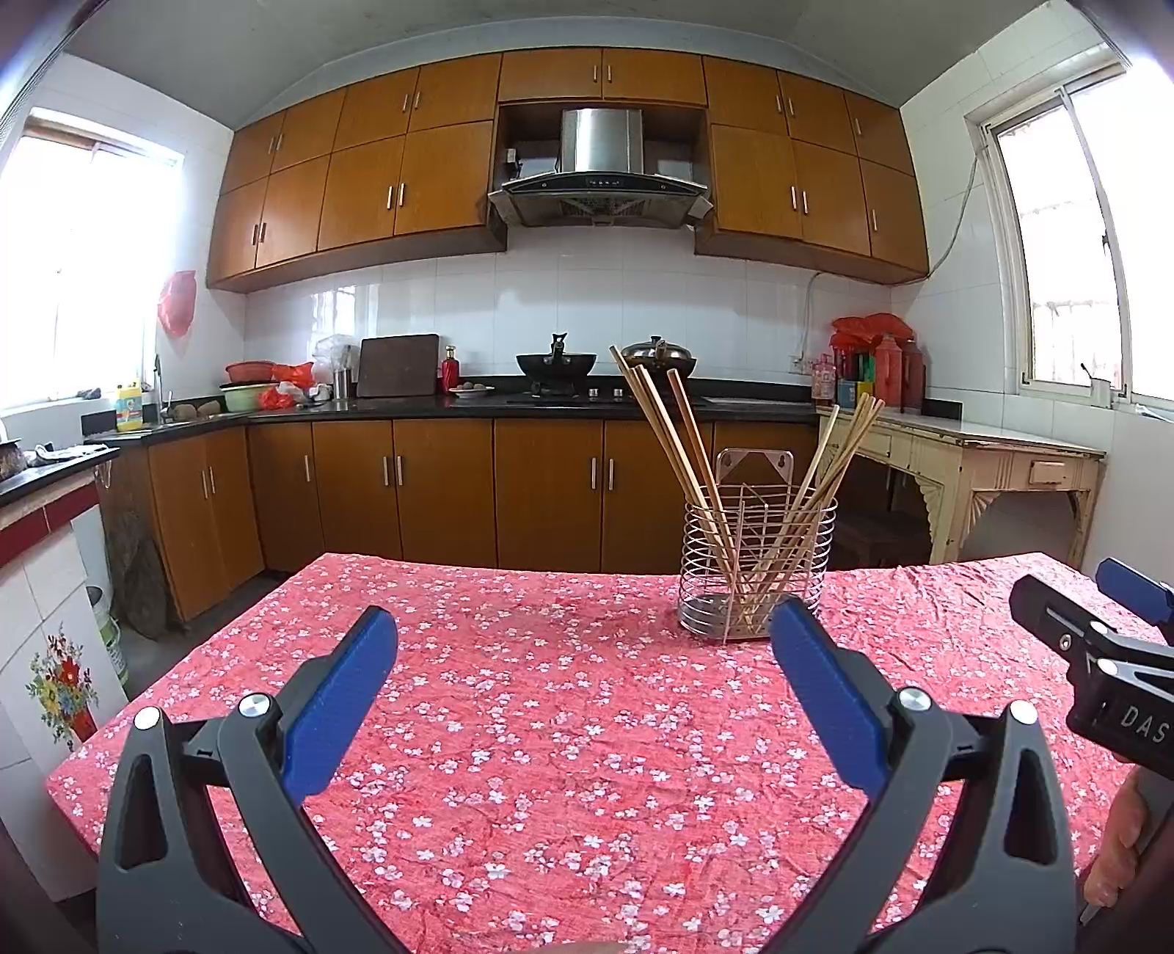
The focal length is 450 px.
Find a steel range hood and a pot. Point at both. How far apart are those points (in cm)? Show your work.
Steel range hood: pixel (601, 183), depth ≈ 142.2 cm
Pot: pixel (658, 356), depth ≈ 158.7 cm
Gap across the image ≈ 67.7 cm
Depth gap = 158.7 − 142.2 = 16.5 cm
Straight-line distance = √(gap across the image² + depth gap²) = √(67.7² + 16.5²) = 69.7 cm
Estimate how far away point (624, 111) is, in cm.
145.3
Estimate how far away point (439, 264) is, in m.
1.903
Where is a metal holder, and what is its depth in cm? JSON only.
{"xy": [780, 561], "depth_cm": 38.6}
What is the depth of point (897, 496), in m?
1.481
